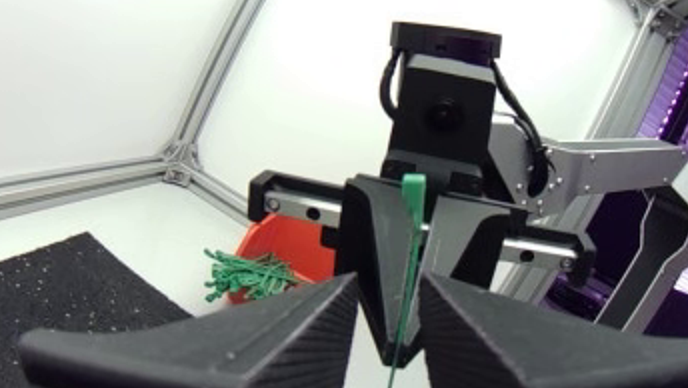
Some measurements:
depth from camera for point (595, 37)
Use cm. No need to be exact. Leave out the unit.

72

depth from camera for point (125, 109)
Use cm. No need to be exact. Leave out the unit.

70

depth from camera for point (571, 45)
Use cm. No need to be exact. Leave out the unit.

73

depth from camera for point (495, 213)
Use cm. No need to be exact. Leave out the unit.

17

